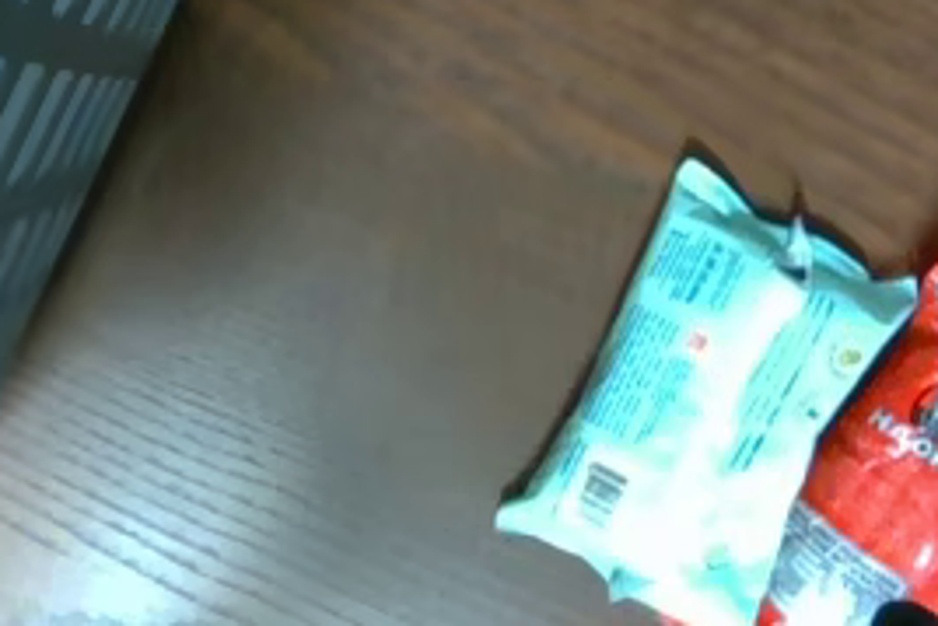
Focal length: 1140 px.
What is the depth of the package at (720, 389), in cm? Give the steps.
True span ≈ 12.9 cm
Edges: (614, 592), (804, 229)
Apparent span = √((804 - 614)² + (592 - 229)²) = 410 px
Depth = focal length × true span / apparent span = 1140 × 12.9 / 410 = 35.9 cm
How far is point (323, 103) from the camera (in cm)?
36.9
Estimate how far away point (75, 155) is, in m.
0.292
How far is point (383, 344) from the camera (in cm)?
37.5
